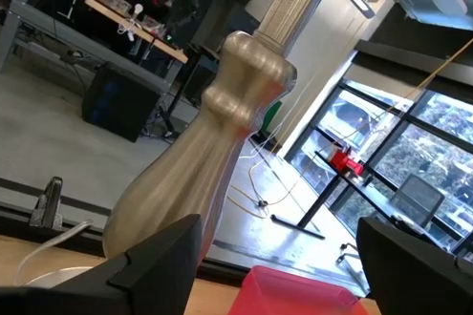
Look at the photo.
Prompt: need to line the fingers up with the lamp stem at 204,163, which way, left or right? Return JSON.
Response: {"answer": "left"}

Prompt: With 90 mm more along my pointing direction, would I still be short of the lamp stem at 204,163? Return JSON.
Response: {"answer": false}

